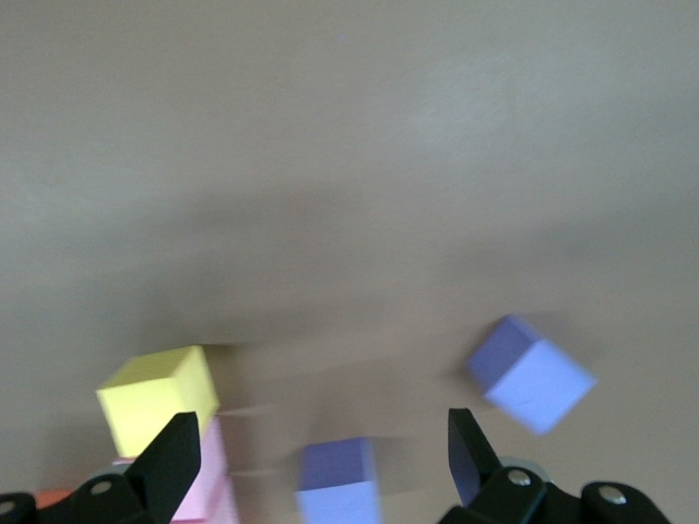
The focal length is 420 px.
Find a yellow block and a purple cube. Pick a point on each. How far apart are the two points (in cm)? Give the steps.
Yellow block: at (156, 386), depth ≈ 31.7 cm
Purple cube: at (525, 373), depth ≈ 32.4 cm
Gap across the image ≈ 28.1 cm
Depth gap = 32.4 − 31.7 = 0.7 cm
Straight-line distance = √(gap across the image² + depth gap²) = √(28.1² + 0.7²) = 28.1 cm
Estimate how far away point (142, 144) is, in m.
0.337
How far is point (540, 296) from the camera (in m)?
0.372
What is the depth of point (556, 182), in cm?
35.0
